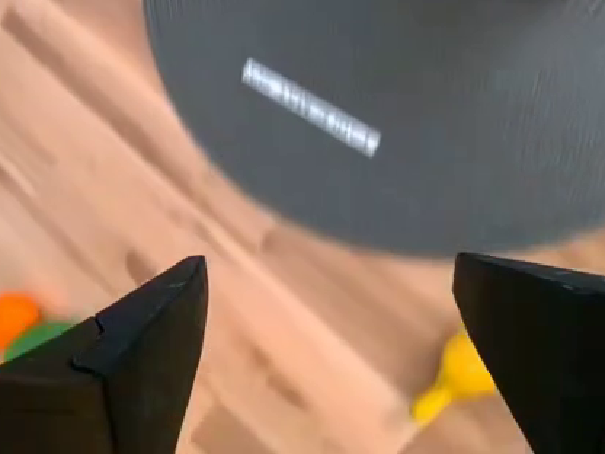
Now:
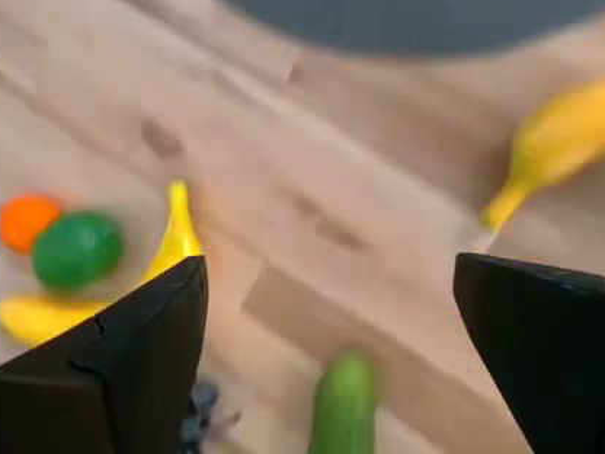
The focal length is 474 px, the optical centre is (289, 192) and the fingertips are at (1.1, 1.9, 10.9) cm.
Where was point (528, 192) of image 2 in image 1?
[453, 396]
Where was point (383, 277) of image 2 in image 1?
[320, 439]
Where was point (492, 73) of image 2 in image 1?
[436, 277]
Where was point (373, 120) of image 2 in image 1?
[330, 298]
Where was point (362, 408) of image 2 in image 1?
out of view
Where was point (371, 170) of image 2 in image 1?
[322, 341]
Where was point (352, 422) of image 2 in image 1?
out of view
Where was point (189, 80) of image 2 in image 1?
[174, 225]
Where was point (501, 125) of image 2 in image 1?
[436, 324]
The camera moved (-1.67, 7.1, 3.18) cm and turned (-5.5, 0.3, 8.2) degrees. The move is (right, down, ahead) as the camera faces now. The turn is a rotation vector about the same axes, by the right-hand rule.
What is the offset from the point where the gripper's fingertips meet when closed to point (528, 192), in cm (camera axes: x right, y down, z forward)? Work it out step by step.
Match in image 1: (453, 396)
Lens distortion: small
Without the rotation = (453, 396) rotated by (5.5, -0.3, -8.2) degrees = (468, 320)
Shift in y = 320 - 192 = 128 px
Pixels from centre = 320 - 192 = 128 px
Depth = (focal length × move down - pixels from centre × move ahead) / shift = (474 × 7.1 - 128 × 3.18) / 128 = (3365.4 - 407.04) / 128 = 2958.36 / 128 = 23.1 cm
Right of the camera = (x - centre x) × depth / focal length = (528 - 289) × 23.1 / 474 = 11.6 cm
Down from the camera = (y - centre y) × depth / focal length = (192 - 192) × 23.1 / 474 = 0.0 cm
From the fingertips = (right, down, depth) - fingertips = (11.6, 0.0, 23.1) - (1.1, 1.9, 10.9) = (10.5, -1.9, 12.2) cm
Would closing now pinch that exact spot? no
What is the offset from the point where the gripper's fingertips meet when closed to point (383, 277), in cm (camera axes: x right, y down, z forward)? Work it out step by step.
Match in image 1: (320, 439)
Lens distortion: small
Without the rotation = (320, 439) rotated by (5.5, -0.3, -8.2) degrees = (346, 377)
Shift in y = 377 - 277 = 100 px
Pixels from centre = 377 - 192 = 185 px
Depth = (focal length × move down - pixels from centre × move ahead) / shift = (474 × 7.1 - 185 × 3.18) / 100 = (3365.4 - 588.3) / 100 = 2777.1 / 100 = 27.8 cm
Right of the camera = (x - centre x) × depth / focal length = (383 - 289) × 27.8 / 474 = 5.5 cm
Down from the camera = (y - centre y) × depth / focal length = (277 - 192) × 27.8 / 474 = 5.0 cm
From the fingertips = (right, down, depth) - fingertips = (5.5, 5.0, 27.8) - (1.1, 1.9, 10.9) = (4.4, 3.1, 16.9) cm
Would closing now pinch that exact spot? no
